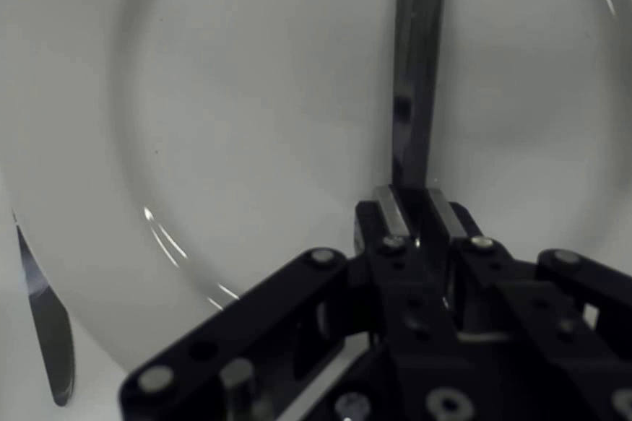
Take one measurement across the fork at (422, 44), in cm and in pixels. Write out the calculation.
Real size ≈ 1.4 cm
Opposite edges: (394, 44), (439, 45)
Size in the image = √((439 - 394)² + (45 - 44)²) = 45 px
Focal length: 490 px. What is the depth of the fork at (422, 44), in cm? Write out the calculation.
Depth = focal length × real size / size in the image = 490 × 1.4 / 45 = 15.2 cm
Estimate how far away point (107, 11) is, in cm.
17.4
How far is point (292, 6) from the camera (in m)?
0.169
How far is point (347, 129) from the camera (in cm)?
17.4
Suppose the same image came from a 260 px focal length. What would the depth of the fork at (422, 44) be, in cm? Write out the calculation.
Depth = focal length × real size / size in the image = 260 × 1.4 / 45 = 8.1 cm
